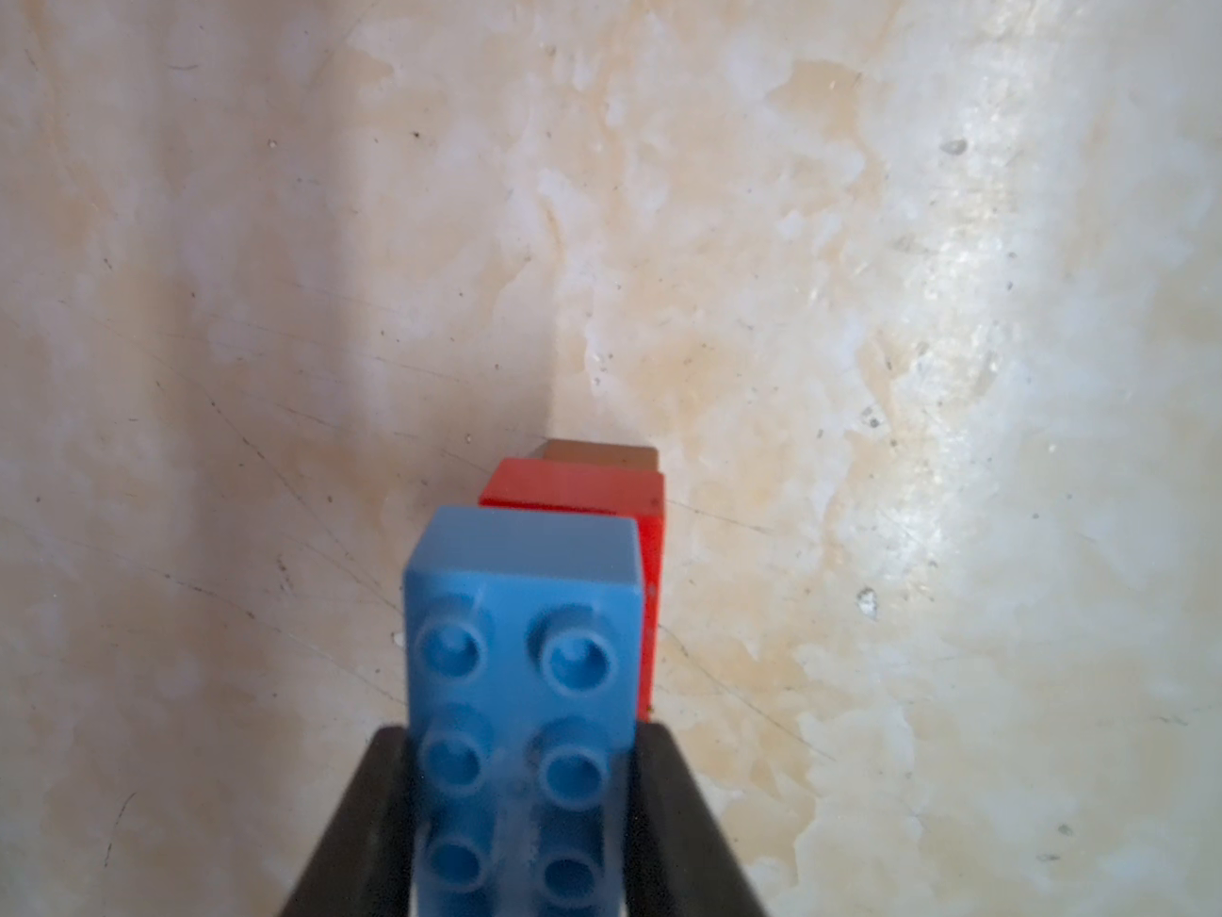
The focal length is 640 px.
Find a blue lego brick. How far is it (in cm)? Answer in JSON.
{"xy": [522, 581], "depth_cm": 8.0}
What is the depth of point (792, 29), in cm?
14.8
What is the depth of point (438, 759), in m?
0.084
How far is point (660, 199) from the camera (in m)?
0.163
